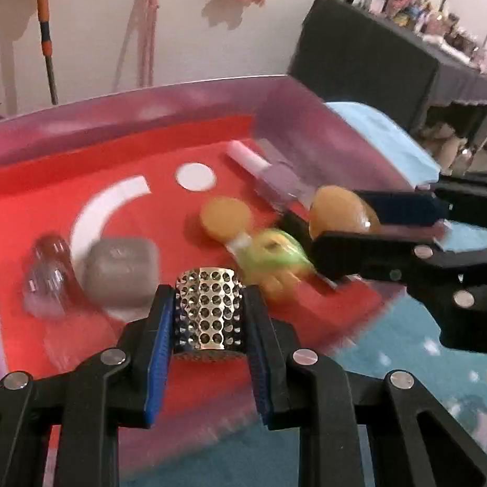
> If the orange disc were put where the studded silver cylinder @ <210, 316> is and the studded silver cylinder @ <210, 316> where the orange disc is, would the studded silver cylinder @ <210, 316> be moving away from the camera?
Yes.
> If the studded silver cylinder @ <210, 316> were put where the orange disc is and the orange disc where the studded silver cylinder @ <210, 316> is, would the orange disc be moving away from the camera?
No.
